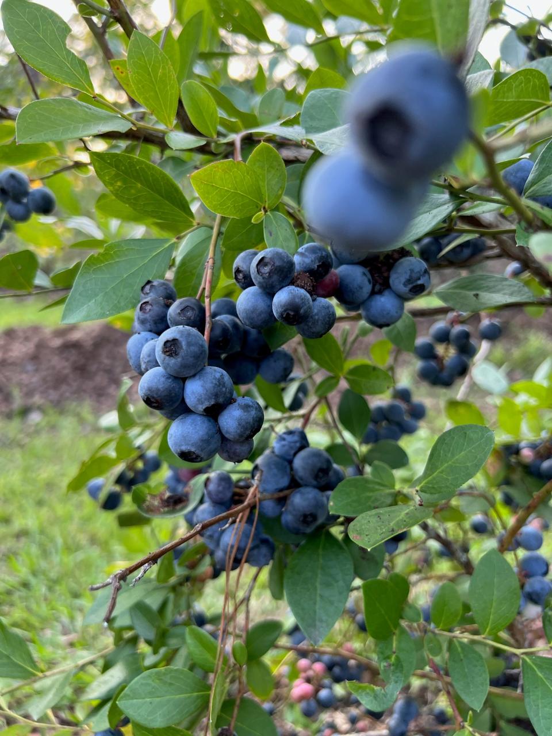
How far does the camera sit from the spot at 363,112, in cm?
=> I'd say 9.6cm.
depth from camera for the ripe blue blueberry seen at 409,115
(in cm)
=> About 9.4cm.
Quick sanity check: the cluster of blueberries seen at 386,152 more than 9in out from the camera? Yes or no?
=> no
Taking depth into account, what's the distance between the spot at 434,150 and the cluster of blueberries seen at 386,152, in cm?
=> Around 0.6cm.
